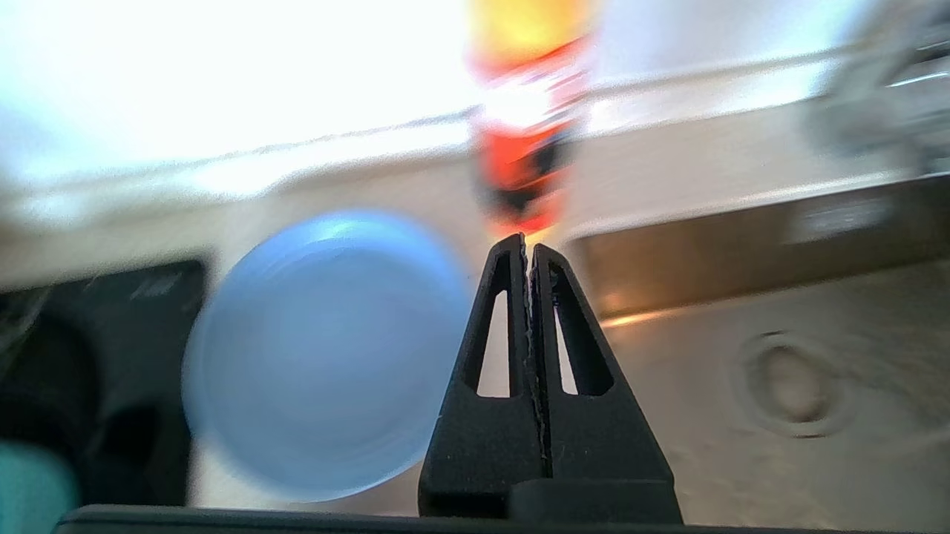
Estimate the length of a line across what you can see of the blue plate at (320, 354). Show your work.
Physical size ≈ 21.4 cm
Edges: (278, 491), (364, 212)
Size in pixels = √((364 - 278)² + (491 - 212)²) = 292 px
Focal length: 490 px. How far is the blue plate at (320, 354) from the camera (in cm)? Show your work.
Depth = focal length · physical size / size in pixels = 490 · 21.4 / 292 = 35.9 cm
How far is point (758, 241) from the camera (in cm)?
47.0
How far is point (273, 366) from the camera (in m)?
0.351
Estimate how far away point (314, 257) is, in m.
0.401
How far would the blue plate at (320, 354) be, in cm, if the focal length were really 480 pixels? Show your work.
Depth = focal length · physical size / size in pixels = 480 · 21.4 / 292 = 35.2 cm
